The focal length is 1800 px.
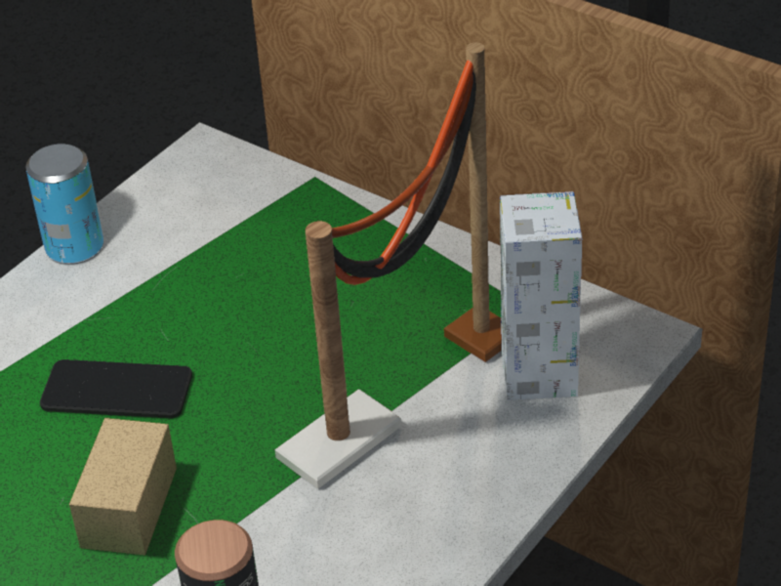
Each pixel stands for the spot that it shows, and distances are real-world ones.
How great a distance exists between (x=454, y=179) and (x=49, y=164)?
489 millimetres

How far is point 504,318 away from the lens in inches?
69.74

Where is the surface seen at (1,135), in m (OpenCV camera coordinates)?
(-0.702, -0.284, 3.255)

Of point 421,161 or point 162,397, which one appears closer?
point 162,397

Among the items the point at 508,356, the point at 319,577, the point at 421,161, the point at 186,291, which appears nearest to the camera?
the point at 319,577

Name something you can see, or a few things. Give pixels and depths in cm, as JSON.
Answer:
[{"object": "phone", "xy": [116, 389], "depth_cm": 183.5}]

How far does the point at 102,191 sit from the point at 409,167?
104.6 cm

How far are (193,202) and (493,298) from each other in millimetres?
383

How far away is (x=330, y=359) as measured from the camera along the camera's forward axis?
168.3cm

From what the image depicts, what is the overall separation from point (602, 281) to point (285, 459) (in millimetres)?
540

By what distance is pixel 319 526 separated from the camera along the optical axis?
1.70 metres

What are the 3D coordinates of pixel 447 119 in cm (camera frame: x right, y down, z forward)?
(5.2, -15.9, 165.7)

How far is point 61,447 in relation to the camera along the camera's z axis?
178.8 cm

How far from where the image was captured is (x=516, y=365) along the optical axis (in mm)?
1775

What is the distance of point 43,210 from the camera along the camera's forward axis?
195.1 cm

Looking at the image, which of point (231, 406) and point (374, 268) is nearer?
point (374, 268)

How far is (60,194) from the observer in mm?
1931

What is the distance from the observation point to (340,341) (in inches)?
66.00
